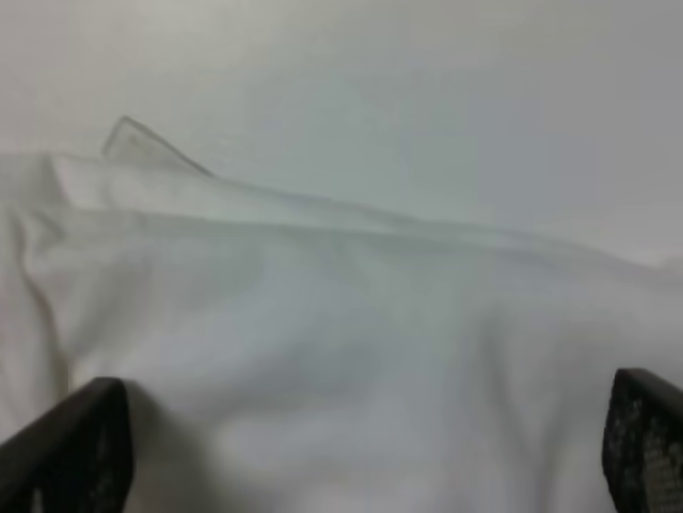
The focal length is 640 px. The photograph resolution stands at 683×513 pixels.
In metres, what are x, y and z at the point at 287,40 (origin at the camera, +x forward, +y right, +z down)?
(0.181, -0.014, -0.062)

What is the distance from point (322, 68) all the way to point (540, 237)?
0.253ft

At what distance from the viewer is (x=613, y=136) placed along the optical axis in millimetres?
181

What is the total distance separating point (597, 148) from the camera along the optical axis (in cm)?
18.2

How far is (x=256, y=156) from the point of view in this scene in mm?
184

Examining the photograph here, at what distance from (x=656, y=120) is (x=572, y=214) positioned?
0.111 feet

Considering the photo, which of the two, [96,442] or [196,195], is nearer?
[96,442]

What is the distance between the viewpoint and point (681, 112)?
0.589 ft

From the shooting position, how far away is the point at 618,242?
18.5cm

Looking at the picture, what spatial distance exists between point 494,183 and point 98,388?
0.396 ft

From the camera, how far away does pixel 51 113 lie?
0.593ft

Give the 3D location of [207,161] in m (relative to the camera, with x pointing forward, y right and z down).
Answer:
(0.182, -0.037, -0.028)

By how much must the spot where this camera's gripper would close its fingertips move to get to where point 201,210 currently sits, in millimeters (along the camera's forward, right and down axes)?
(45, -40, -44)

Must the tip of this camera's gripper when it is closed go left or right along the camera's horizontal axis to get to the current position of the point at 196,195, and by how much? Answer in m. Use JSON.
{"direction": "left", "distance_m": 0.041}

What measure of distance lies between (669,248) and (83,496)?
16.2 centimetres

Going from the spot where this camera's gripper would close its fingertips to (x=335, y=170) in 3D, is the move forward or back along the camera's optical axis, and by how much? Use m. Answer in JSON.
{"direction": "forward", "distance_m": 0.065}

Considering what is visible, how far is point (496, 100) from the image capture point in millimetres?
181

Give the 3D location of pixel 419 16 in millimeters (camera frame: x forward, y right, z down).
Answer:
(179, 22, -67)

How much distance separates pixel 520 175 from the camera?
18.4cm

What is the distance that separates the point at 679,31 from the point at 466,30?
5.7 centimetres

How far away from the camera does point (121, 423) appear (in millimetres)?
116

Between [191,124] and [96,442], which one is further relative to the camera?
[191,124]

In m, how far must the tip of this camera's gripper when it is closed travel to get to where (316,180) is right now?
0.086

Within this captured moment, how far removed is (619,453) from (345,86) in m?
0.117
